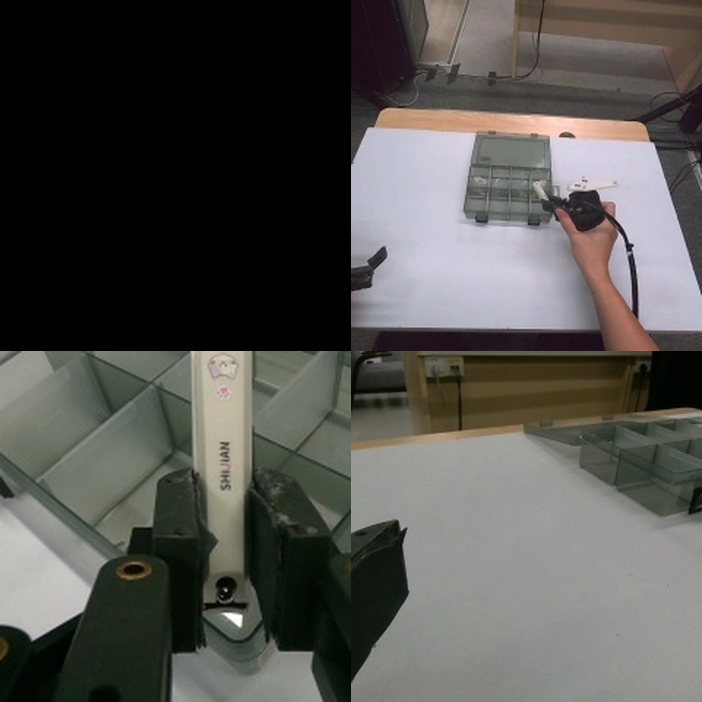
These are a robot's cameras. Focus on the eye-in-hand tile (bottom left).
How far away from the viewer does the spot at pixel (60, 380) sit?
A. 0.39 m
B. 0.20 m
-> B.
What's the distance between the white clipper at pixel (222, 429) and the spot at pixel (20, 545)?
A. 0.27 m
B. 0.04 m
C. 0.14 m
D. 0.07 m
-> C.
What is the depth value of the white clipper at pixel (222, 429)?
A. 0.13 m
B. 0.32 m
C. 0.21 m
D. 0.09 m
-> D.
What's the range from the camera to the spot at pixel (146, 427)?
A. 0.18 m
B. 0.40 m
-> A.
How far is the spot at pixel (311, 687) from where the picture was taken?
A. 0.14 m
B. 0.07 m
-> A.
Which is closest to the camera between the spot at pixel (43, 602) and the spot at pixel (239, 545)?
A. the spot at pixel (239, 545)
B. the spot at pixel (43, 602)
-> A.
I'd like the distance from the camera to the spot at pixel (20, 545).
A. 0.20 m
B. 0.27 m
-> A.
